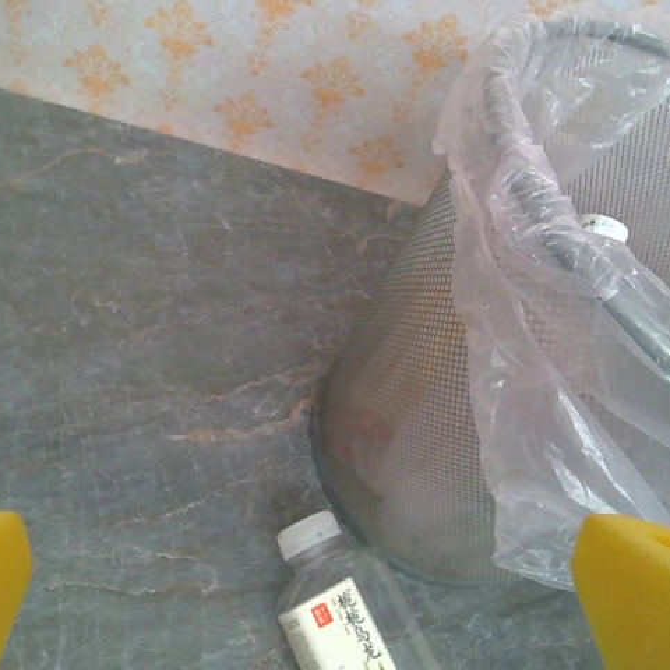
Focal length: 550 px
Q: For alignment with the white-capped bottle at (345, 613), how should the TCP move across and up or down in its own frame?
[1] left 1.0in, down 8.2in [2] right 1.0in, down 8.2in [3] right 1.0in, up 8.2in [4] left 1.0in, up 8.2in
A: [2] right 1.0in, down 8.2in
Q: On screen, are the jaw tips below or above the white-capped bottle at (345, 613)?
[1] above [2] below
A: [1] above
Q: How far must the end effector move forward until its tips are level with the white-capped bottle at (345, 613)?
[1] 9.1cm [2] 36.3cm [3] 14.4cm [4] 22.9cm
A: [3] 14.4cm
